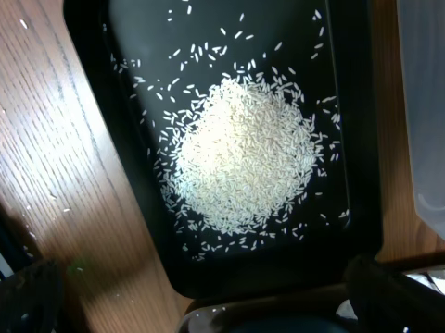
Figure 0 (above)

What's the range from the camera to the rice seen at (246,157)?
26.5 cm
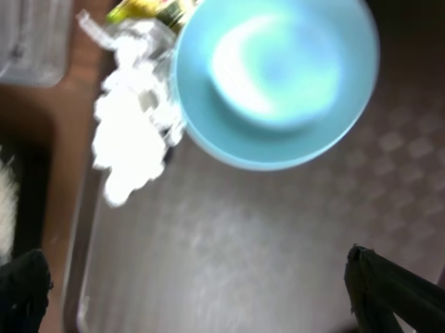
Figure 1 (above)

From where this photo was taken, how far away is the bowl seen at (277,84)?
22.7 cm
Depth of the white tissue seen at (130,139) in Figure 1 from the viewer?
23.6 cm
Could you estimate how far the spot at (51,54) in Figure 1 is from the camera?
24.6 cm
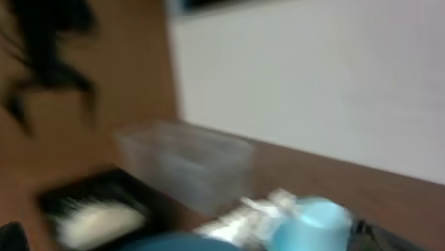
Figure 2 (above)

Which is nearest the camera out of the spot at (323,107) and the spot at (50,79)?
The spot at (50,79)
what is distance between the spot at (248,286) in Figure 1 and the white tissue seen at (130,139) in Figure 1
15.6 cm
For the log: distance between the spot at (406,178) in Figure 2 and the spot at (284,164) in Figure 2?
22.1 cm
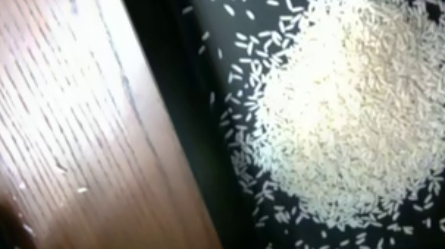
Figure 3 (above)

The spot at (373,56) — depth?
24.3 cm
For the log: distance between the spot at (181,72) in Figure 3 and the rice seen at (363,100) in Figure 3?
9.8 cm
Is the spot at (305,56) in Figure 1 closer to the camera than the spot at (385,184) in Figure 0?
Yes
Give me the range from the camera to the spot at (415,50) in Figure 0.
23.1 cm
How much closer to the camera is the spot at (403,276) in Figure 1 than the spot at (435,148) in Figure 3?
18.2 cm
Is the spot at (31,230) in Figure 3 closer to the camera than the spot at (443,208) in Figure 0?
No
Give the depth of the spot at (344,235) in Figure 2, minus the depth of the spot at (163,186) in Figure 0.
8.4 cm
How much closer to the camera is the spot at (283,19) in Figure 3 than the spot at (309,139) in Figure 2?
53.5 cm
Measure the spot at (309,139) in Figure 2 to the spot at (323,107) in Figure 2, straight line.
8.8 cm
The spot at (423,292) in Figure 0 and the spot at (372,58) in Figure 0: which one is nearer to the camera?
The spot at (423,292) in Figure 0
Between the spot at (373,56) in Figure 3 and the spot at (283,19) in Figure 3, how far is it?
5.1 cm
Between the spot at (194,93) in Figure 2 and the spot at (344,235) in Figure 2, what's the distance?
78.8 cm
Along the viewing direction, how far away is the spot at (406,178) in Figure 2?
62.4 cm
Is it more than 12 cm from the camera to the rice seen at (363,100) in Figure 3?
Yes
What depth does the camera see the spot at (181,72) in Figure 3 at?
25.2 cm
